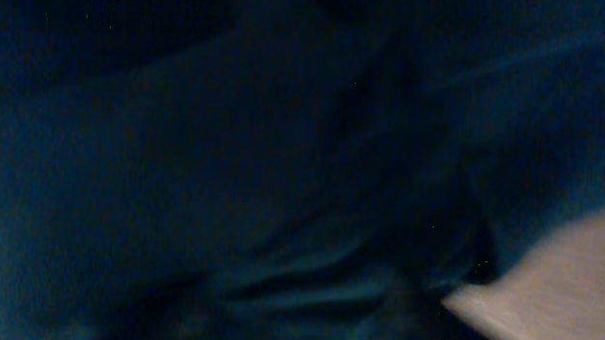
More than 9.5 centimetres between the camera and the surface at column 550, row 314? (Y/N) Y
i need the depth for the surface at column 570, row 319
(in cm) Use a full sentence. The surface at column 570, row 319 lies at roughly 17.7 centimetres from the camera.
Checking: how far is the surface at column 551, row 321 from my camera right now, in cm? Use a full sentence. From the viewpoint of this photo, the surface at column 551, row 321 is 17.7 centimetres away.
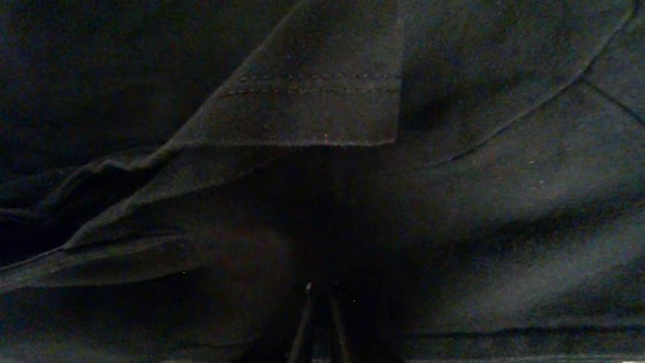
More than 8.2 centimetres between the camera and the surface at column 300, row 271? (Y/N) Y
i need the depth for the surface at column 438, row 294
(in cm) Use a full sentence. The surface at column 438, row 294 lies at roughly 9.8 centimetres from the camera.
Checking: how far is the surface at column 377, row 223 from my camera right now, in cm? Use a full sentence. From the viewpoint of this photo, the surface at column 377, row 223 is 10.0 centimetres away.
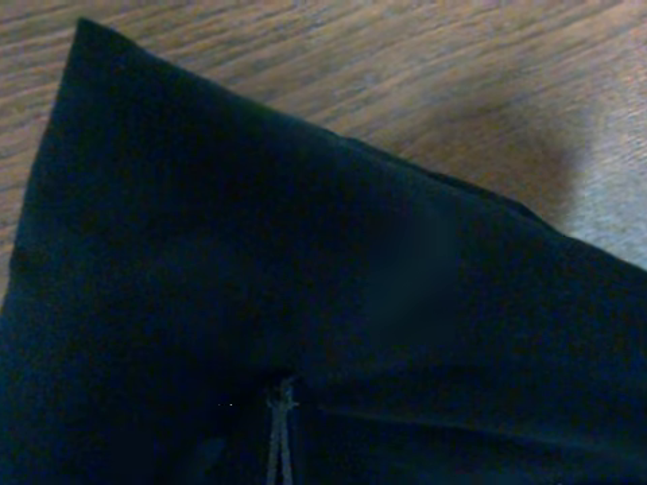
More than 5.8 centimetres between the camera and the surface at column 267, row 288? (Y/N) Y
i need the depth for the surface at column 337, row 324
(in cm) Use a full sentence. The surface at column 337, row 324 lies at roughly 11.3 centimetres from the camera.
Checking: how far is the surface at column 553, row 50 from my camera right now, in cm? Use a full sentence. From the viewpoint of this photo, the surface at column 553, row 50 is 13.0 centimetres away.
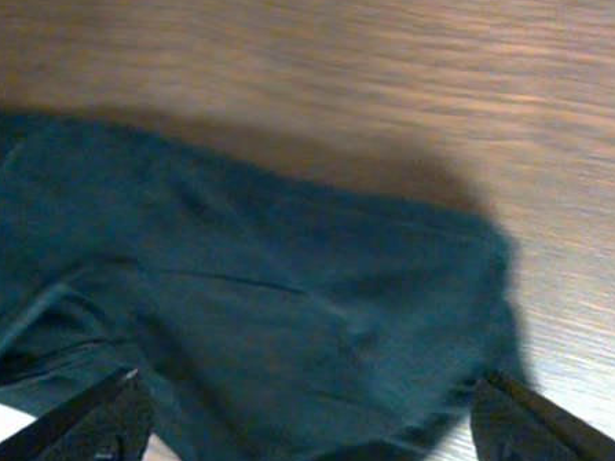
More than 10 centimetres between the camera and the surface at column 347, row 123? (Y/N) Y
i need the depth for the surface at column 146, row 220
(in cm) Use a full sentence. The surface at column 146, row 220 lies at roughly 19.8 centimetres from the camera.
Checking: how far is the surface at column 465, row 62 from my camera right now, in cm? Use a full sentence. From the viewpoint of this photo, the surface at column 465, row 62 is 16.5 centimetres away.
